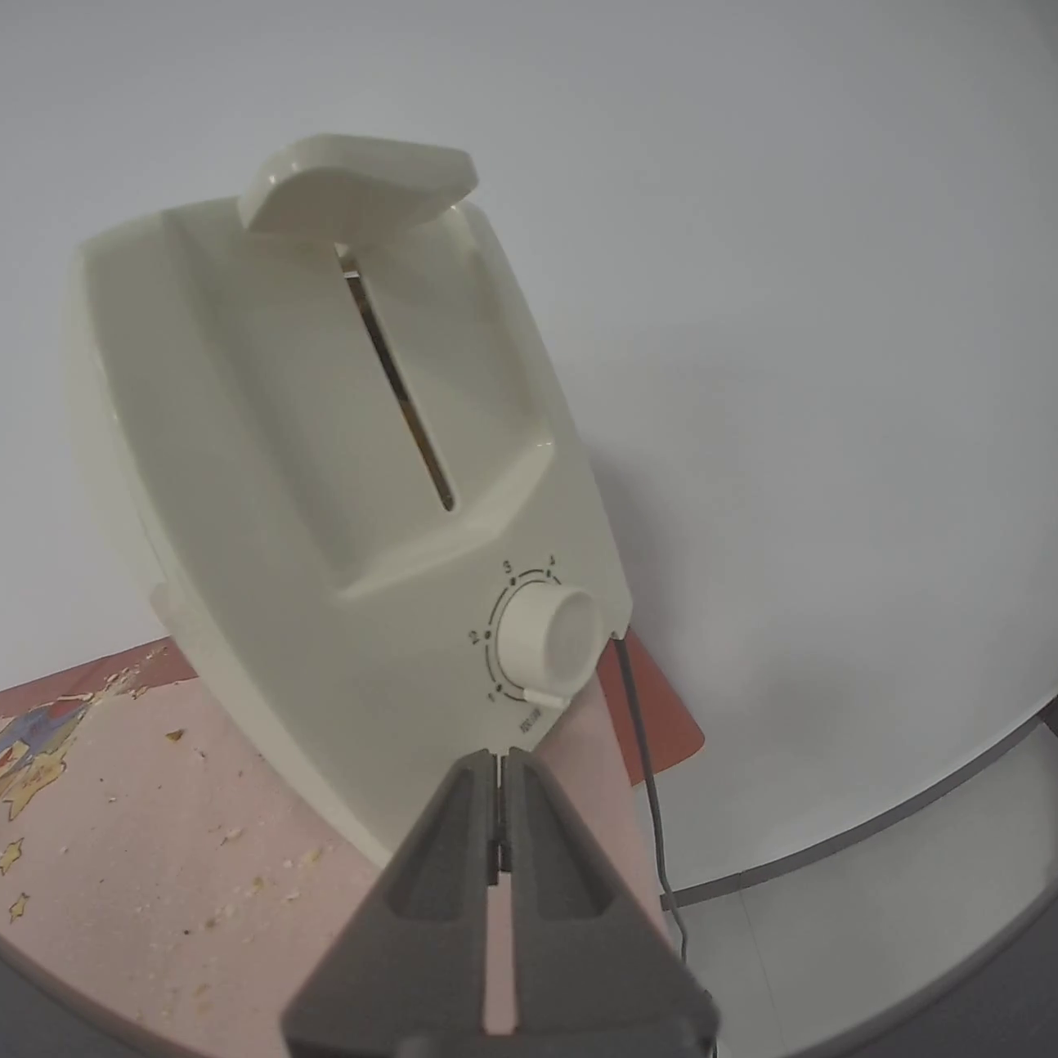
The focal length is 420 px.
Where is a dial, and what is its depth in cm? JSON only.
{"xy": [542, 643], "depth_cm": 9.7}
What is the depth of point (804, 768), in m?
0.404
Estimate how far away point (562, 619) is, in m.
0.102
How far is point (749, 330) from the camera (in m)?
0.236
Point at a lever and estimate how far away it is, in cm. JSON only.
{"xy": [360, 185], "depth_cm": 6.2}
